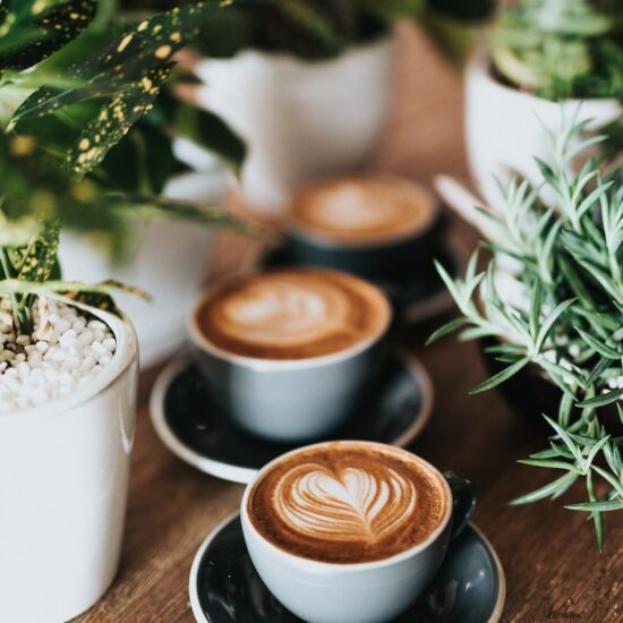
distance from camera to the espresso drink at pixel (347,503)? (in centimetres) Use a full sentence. Looking through the camera, the espresso drink at pixel (347,503) is about 57.5 centimetres away.
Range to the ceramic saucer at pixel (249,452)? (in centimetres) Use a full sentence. From where the picture was taken, the ceramic saucer at pixel (249,452) is about 68.5 centimetres away.
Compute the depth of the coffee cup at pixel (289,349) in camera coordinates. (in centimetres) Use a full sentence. Measured from the camera, the coffee cup at pixel (289,349) is 67.8 centimetres away.
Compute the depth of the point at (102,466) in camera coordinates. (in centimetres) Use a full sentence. The estimated depth of the point at (102,466) from the camera is 57.0 centimetres.
